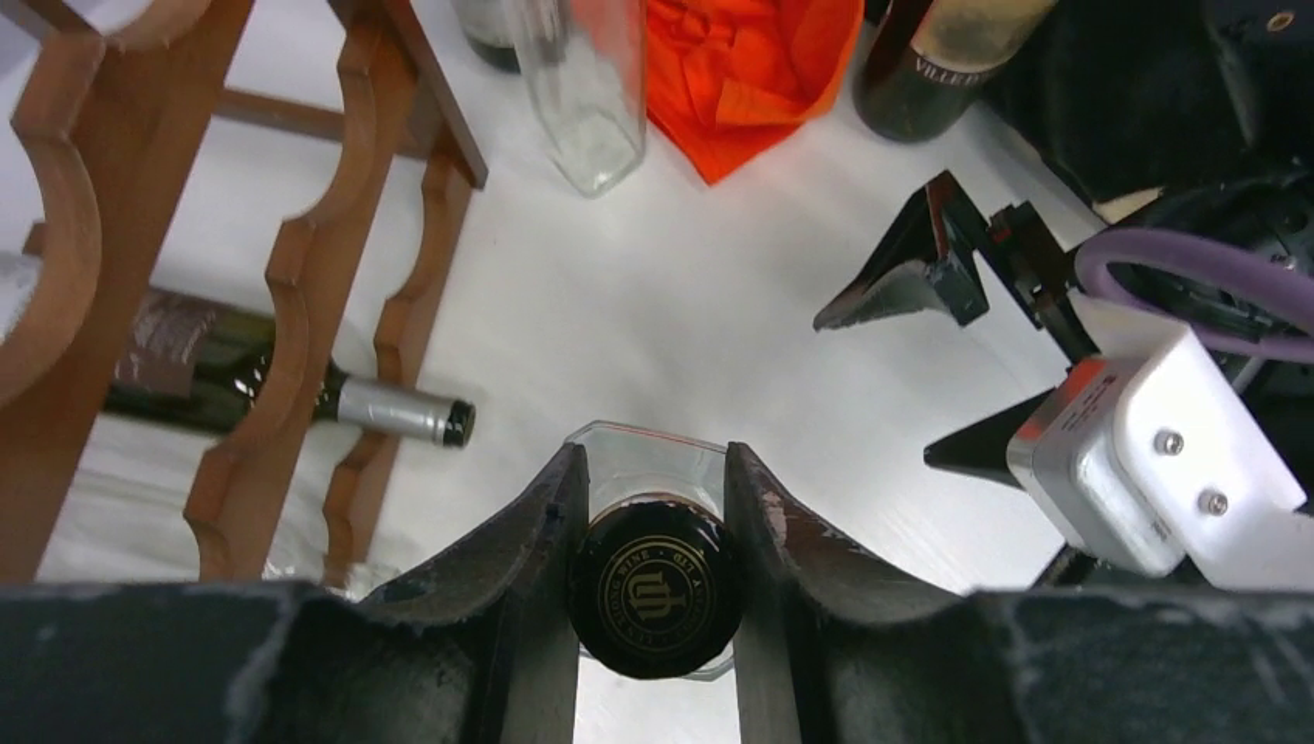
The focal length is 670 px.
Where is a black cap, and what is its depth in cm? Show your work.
Location: (654, 569)
Edge pixels: (655, 495), (655, 678)
Size in the image = 678 - 495 = 183 px
Physical size ~ 3.2 cm
Distance = focal length * physical size / size in the image = 670 * 3.2 / 183 = 11.7 cm
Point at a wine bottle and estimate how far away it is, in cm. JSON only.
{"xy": [199, 355], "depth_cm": 33.1}
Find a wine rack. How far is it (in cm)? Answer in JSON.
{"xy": [124, 93], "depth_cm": 16.7}
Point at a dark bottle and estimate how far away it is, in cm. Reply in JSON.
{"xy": [945, 39], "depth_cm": 34.8}
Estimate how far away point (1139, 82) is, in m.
0.356
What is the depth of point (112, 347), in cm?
17.9
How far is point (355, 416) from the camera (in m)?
0.357
